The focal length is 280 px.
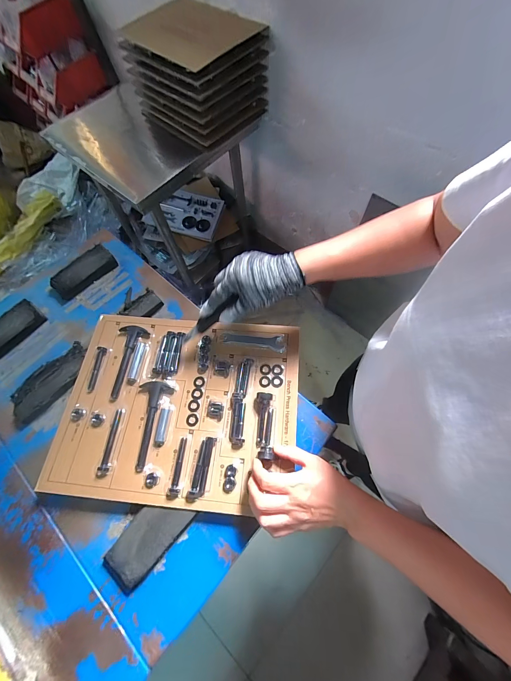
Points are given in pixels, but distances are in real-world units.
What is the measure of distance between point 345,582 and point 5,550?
1.319 meters

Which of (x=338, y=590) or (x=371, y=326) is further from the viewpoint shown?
(x=371, y=326)

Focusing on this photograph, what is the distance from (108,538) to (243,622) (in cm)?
117.1

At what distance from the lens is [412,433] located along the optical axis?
26.6 centimetres

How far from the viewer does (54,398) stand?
0.501 meters

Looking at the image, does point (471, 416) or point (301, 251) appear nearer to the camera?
point (471, 416)

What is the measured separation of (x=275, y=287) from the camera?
395 millimetres

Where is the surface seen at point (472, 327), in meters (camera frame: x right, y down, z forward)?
(0.169, -0.010, 0.217)

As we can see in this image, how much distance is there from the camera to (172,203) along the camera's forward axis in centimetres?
150.4

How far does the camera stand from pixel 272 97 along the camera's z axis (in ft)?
3.537

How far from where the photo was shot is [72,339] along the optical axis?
553 millimetres

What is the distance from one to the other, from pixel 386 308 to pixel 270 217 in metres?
0.817

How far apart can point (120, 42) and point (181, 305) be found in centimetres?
109.0

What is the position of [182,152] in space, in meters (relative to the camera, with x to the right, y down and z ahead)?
(-0.283, -0.734, 1.082)

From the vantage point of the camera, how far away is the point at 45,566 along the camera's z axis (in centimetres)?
41.7

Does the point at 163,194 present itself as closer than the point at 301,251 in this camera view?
No

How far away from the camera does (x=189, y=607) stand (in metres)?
0.384

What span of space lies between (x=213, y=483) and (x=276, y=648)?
1.273m

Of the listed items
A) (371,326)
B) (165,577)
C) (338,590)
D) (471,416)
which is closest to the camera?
(471,416)

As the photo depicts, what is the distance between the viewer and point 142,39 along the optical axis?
95.7 centimetres

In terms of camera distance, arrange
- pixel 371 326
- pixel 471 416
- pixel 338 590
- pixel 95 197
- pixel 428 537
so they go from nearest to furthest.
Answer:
pixel 471 416 < pixel 428 537 < pixel 338 590 < pixel 371 326 < pixel 95 197

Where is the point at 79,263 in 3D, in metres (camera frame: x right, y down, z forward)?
(-0.384, -0.168, 0.605)

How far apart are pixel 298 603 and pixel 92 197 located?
111.64 inches
